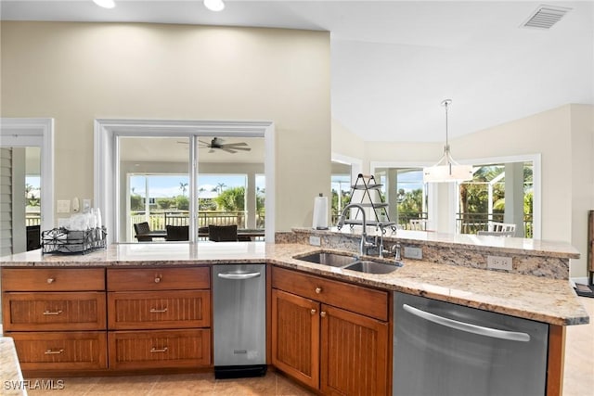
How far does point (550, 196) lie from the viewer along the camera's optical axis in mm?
4652

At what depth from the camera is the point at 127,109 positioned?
272cm

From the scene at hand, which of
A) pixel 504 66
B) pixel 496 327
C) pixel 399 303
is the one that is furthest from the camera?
pixel 504 66

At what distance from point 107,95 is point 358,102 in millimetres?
3222

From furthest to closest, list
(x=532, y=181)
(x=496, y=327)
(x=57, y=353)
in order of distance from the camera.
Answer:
(x=532, y=181), (x=57, y=353), (x=496, y=327)

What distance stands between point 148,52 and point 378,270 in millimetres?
2877

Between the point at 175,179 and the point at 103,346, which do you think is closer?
the point at 103,346

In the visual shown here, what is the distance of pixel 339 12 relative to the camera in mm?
2568

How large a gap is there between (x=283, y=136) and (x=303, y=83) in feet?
1.86

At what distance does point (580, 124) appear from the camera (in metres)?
4.40

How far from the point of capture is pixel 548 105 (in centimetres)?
449

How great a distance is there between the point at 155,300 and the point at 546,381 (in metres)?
2.21

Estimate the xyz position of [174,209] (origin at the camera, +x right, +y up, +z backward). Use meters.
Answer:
(-1.26, -0.11, -2.92)

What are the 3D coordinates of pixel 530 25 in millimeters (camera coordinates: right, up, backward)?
(2224, 1645, -2705)

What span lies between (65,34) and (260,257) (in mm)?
2818

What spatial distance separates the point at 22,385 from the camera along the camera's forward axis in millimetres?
625

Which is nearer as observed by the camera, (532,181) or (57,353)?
(57,353)

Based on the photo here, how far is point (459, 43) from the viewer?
294 cm

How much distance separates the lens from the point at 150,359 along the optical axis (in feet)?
6.79

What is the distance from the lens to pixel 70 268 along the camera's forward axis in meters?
2.02

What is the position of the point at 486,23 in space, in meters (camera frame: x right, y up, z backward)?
(1.77, 1.63, -2.65)

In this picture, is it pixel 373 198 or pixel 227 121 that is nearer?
pixel 227 121

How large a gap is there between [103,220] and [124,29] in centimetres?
184
